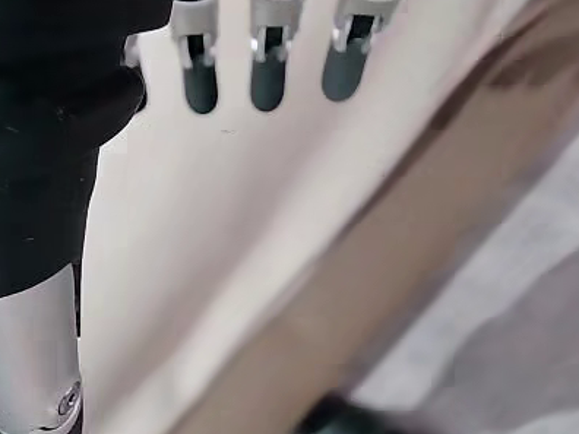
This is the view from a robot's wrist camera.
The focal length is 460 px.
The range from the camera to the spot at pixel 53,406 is 0.073 m.
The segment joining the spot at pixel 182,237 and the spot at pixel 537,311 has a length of 0.558 m.
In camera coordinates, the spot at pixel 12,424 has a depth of 0.067 m.
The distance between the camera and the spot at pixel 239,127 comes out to 0.332 m.
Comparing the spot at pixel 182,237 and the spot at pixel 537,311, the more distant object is the spot at pixel 537,311.
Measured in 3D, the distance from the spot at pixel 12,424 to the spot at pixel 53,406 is 0.007 m.
